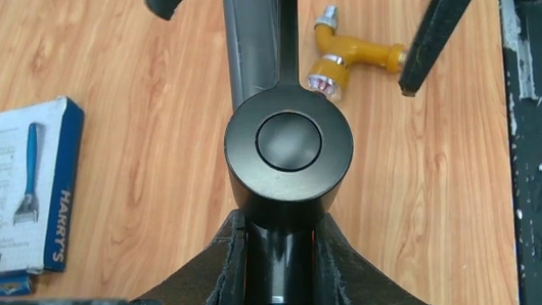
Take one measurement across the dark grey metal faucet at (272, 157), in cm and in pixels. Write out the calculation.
True span ≈ 2.8 cm
Edges: (224, 148), (346, 172)
Apparent span = sqrt((346 - 224)^2 + (172 - 148)^2) = 124 px
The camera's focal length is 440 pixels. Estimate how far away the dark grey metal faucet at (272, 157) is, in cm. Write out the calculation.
Depth = focal length * true span / apparent span = 440 * 2.8 / 124 = 9.9 cm
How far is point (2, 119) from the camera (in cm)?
50.7
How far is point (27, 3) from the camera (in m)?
0.62
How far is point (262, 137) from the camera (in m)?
0.10
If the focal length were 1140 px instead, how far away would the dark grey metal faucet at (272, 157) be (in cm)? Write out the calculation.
Depth = focal length * true span / apparent span = 1140 * 2.8 / 124 = 25.7 cm
